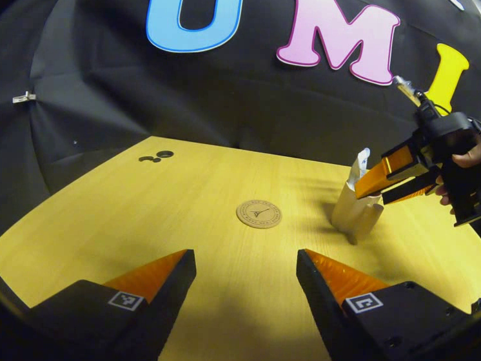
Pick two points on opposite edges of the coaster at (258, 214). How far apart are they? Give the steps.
Physical span: about 9.1 cm
Edge pixels: (236, 214), (282, 214)
Apparent span = 282 - 236 = 46 px
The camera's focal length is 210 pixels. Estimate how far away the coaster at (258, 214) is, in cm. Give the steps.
Distance = focal length * physical span / apparent span = 210 * 9.1 / 46 = 41.5 cm
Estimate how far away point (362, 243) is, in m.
0.308
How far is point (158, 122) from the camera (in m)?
0.628
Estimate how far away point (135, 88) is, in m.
0.540
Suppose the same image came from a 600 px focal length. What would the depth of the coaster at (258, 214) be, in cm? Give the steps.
Distance = focal length * physical span / apparent span = 600 * 9.1 / 46 = 118.7 cm
